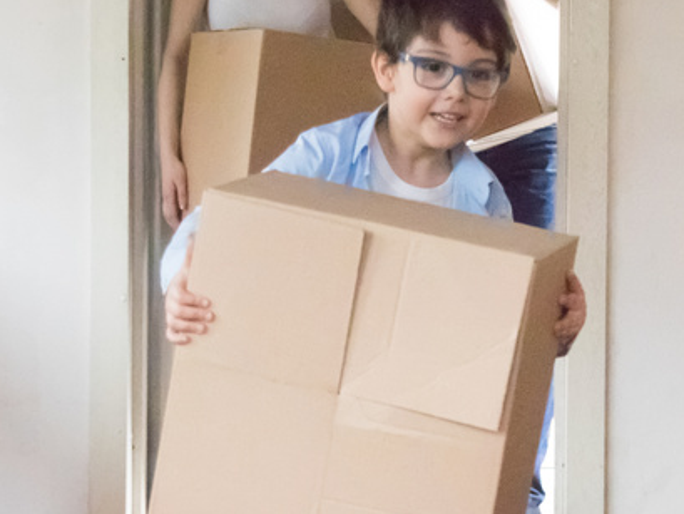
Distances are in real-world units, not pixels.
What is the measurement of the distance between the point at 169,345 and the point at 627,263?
94 centimetres

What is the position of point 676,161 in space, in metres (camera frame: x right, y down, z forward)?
(0.65, -0.19, 2.86)

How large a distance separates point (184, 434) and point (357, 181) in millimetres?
439

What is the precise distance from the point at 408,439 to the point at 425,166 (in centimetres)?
50

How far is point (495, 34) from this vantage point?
1774 millimetres

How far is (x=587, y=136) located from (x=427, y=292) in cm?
152

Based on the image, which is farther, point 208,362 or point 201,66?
point 201,66

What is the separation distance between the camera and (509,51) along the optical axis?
1818 millimetres

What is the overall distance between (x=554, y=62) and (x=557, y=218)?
12.5 inches

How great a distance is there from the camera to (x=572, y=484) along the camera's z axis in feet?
9.43

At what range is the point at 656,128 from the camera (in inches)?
113

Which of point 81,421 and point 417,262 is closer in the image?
point 417,262

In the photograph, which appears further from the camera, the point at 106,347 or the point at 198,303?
the point at 106,347

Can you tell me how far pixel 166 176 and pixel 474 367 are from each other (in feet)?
5.12

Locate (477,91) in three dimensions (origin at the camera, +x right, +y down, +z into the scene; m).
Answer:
(0.16, -0.20, 1.77)

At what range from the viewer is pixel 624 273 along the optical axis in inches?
113

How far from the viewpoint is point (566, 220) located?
9.39 ft

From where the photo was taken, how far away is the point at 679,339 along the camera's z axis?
2875mm

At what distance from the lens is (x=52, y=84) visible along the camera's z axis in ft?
9.55

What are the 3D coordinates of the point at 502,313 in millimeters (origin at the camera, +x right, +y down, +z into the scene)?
(151, 54, 1394)

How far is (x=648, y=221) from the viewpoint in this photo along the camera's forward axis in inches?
113
